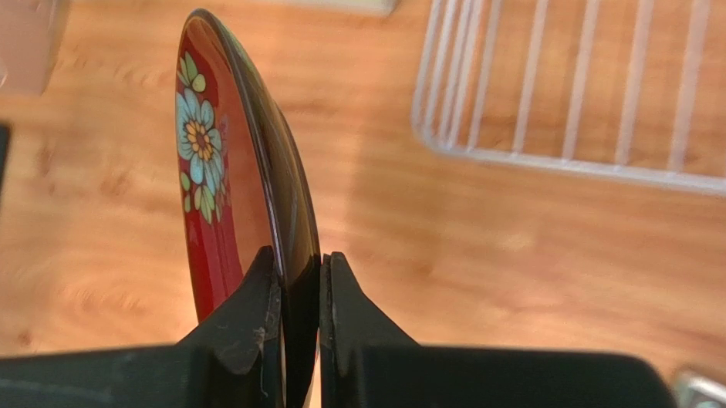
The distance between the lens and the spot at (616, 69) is 0.353 m.
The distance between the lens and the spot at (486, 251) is 0.359 m.
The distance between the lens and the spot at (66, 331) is 0.422 m.
